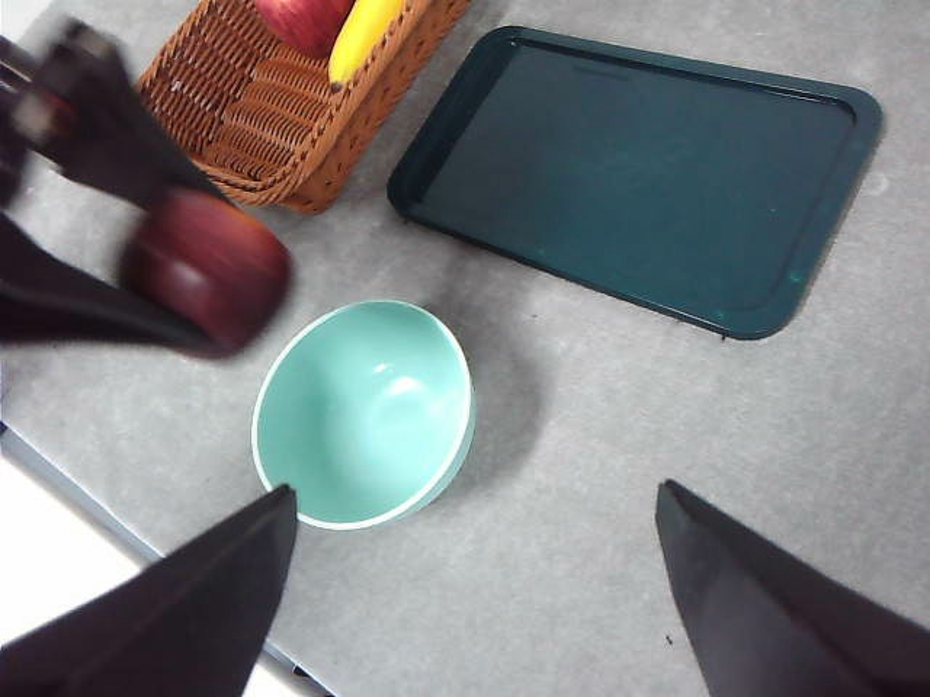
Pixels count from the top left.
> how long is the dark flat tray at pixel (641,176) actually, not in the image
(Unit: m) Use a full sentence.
Physically, the dark flat tray at pixel (641,176) is about 0.270 meters in length.
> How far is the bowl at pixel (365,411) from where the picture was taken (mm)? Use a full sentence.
Measured from the camera, the bowl at pixel (365,411) is 377 millimeters away.
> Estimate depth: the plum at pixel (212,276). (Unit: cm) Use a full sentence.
The distance from the camera to the plum at pixel (212,276) is 20.5 centimeters.
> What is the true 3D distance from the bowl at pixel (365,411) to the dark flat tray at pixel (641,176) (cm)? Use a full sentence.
The estimated distance from the dark flat tray at pixel (641,176) to the bowl at pixel (365,411) is 21.5 centimeters.
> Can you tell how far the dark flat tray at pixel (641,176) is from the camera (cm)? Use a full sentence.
Looking through the camera, the dark flat tray at pixel (641,176) is about 39.2 centimeters away.
